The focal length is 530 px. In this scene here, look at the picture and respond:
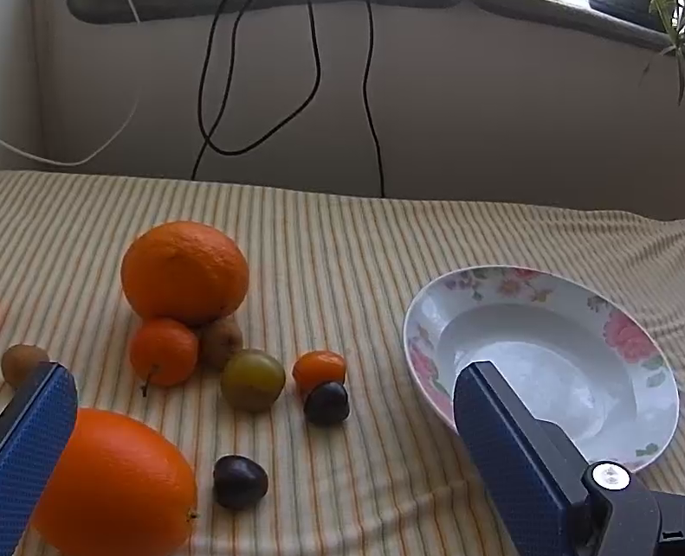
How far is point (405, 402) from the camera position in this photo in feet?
0.95

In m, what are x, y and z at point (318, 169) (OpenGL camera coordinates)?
(-0.026, 0.122, -0.591)

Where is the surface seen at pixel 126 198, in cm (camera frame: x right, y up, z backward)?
(-17.7, 6.4, -40.7)

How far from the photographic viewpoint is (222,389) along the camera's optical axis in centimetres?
26.2

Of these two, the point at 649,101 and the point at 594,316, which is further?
the point at 649,101

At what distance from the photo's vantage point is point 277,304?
338 mm

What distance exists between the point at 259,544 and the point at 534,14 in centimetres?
57.0

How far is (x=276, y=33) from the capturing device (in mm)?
494

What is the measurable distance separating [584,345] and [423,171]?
343 millimetres

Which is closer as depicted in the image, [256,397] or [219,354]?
[256,397]

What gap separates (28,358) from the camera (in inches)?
9.39

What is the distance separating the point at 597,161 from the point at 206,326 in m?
0.57

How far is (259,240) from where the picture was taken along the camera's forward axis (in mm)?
389

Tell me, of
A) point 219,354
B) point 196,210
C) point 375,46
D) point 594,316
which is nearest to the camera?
point 219,354

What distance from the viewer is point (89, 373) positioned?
26.4 cm

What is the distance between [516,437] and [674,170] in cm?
75.8

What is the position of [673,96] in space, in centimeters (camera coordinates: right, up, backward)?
(46.1, 22.7, -59.3)

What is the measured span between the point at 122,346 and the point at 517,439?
0.831 feet

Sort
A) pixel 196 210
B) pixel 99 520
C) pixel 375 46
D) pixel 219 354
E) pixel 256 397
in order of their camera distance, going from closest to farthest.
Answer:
pixel 99 520 → pixel 256 397 → pixel 219 354 → pixel 196 210 → pixel 375 46

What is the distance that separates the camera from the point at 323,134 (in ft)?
1.86

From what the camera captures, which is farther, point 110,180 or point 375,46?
point 375,46

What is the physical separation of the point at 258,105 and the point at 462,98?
9.02 inches

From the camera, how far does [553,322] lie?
341 millimetres
